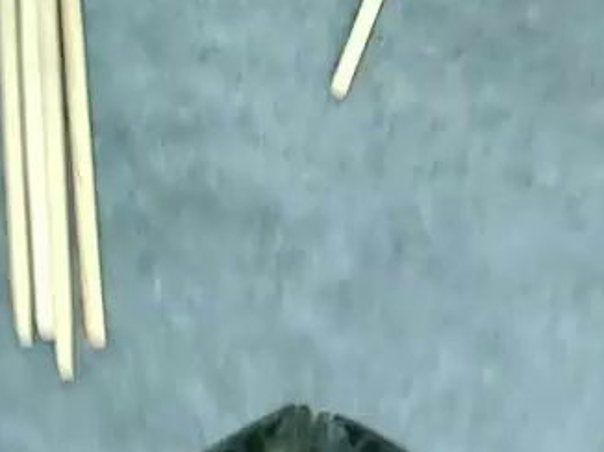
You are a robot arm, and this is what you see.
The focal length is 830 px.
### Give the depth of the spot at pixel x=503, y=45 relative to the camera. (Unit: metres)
Maybe 0.263 metres.

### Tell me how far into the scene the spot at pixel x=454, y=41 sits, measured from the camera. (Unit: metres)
Around 0.264 metres.

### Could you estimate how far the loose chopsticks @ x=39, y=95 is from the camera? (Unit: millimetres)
265 millimetres or so.

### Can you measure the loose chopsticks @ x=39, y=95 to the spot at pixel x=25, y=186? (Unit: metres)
Just about 0.028 metres.

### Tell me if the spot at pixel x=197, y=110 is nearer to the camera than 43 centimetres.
Yes

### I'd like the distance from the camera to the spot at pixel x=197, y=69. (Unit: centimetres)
Looks like 26.6 centimetres.

